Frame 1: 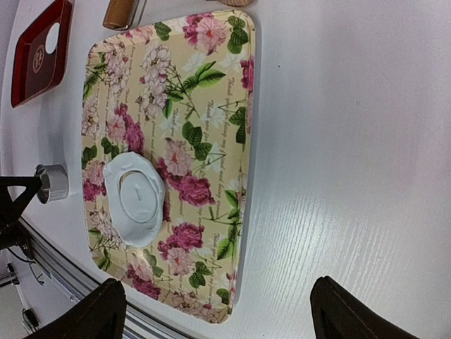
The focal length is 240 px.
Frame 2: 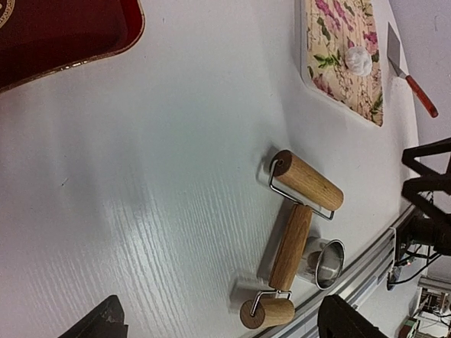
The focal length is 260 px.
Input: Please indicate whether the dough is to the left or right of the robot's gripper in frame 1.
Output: Left
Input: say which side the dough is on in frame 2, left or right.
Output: Right
